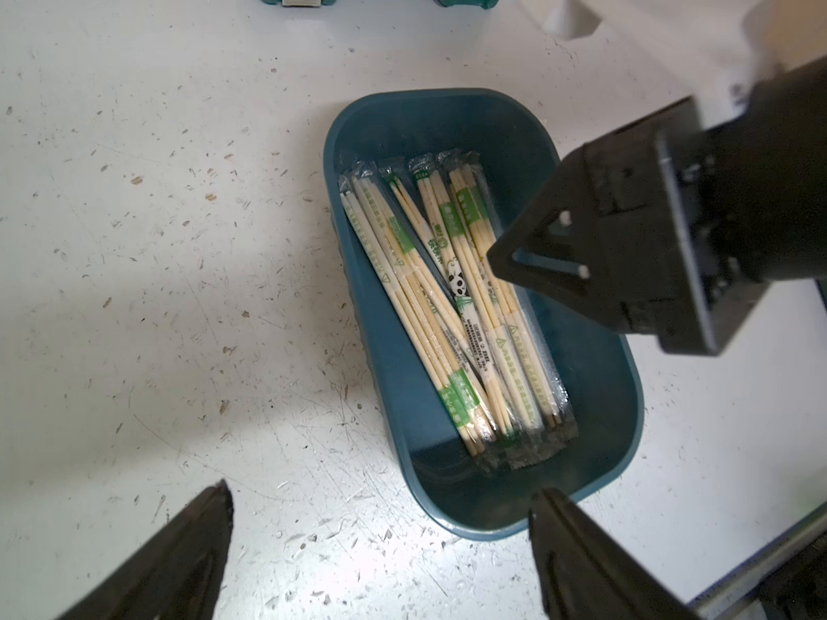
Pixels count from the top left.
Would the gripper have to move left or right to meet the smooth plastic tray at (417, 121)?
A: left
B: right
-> B
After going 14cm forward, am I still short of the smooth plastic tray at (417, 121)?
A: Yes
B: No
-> A
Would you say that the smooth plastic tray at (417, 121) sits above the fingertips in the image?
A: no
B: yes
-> B
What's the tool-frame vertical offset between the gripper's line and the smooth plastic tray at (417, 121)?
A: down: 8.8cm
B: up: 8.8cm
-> B
